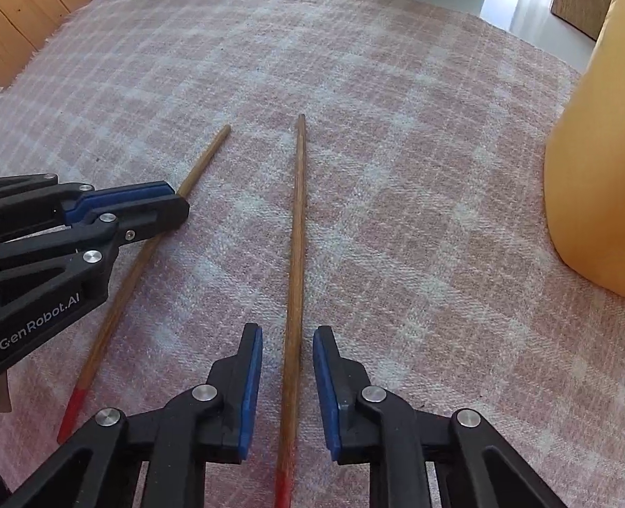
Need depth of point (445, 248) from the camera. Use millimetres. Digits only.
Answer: 136
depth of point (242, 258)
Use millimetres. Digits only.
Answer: 146
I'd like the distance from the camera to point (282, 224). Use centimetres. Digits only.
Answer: 14.8
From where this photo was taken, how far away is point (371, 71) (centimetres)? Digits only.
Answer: 17.0
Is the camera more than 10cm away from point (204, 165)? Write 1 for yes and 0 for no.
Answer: 1
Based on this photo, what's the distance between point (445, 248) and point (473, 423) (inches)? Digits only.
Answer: 3.4
